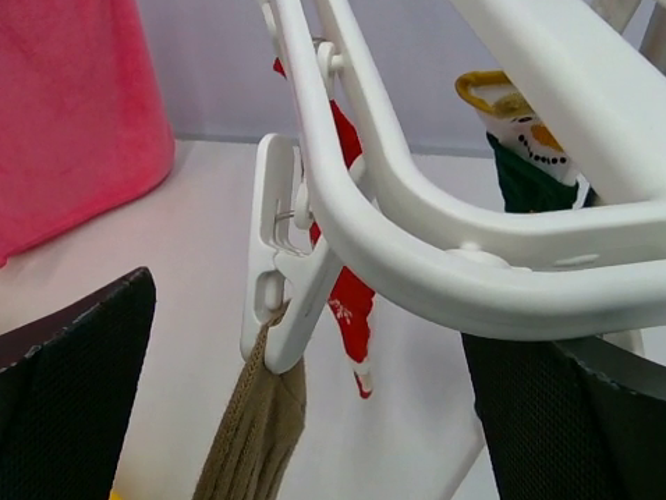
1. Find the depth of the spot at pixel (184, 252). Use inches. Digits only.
23.9
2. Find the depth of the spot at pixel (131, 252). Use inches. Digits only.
24.0
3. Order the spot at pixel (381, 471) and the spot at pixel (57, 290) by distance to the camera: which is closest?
spot at pixel (381, 471)
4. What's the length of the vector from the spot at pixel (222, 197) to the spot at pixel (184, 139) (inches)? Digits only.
5.9
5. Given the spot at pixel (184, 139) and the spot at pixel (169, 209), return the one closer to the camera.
spot at pixel (169, 209)
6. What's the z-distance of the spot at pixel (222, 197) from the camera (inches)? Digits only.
26.1
